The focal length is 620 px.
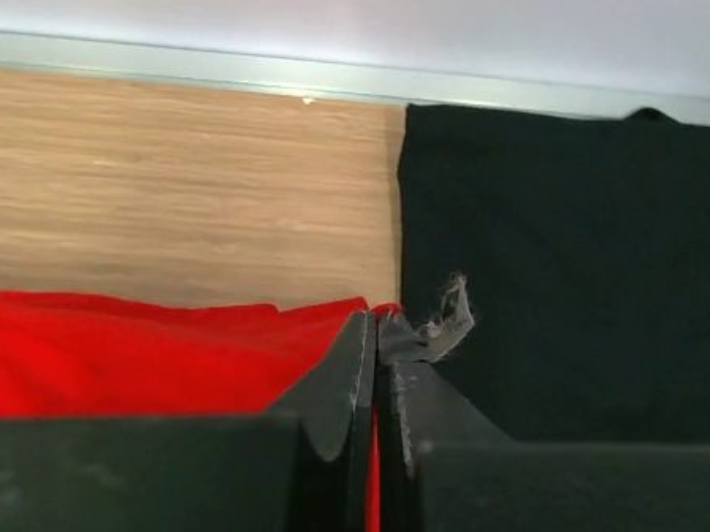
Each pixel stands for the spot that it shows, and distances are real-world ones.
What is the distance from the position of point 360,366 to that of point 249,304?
24.3cm

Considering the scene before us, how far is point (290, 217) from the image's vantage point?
36.0 cm

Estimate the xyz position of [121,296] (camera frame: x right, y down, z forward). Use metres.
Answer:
(-0.126, 0.017, 0.342)

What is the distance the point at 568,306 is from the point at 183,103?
254 millimetres

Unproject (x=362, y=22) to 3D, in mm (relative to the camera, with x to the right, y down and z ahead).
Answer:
(4, -144, 365)

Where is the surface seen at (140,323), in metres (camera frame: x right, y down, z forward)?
(-0.108, 0.029, 0.320)

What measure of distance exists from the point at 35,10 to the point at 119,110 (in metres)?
0.078

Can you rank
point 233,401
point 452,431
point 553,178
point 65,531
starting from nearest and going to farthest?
point 65,531, point 452,431, point 233,401, point 553,178

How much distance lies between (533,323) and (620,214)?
8.3cm

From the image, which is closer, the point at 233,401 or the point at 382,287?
the point at 233,401

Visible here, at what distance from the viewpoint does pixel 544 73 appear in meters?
0.398

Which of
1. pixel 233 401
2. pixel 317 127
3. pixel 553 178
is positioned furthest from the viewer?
pixel 317 127

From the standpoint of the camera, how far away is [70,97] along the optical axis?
37.6 centimetres

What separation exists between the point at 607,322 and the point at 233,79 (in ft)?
0.863

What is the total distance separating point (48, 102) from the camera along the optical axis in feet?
1.231

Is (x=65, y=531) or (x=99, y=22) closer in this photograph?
(x=65, y=531)

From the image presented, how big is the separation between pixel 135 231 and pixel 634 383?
0.284 m

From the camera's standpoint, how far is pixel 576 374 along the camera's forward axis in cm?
32.1

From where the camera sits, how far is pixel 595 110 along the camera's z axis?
397mm

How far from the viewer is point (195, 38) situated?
0.389 meters

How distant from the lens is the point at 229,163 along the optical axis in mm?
368

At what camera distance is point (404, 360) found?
112mm
